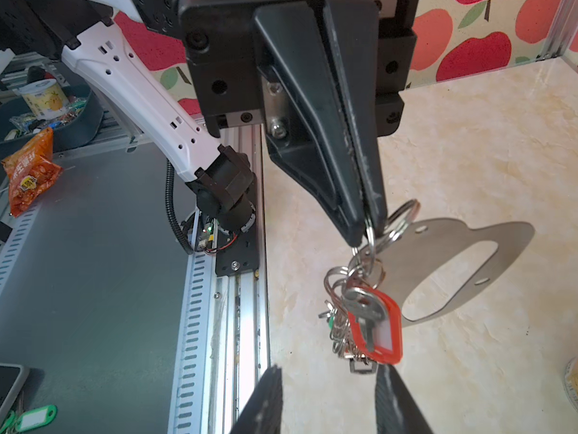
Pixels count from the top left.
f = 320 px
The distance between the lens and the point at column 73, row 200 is 72.3 cm.
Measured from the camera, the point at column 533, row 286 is 42.2 cm away.
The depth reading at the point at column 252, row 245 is 55.7 cm.
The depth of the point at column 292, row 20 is 10.8 cm.
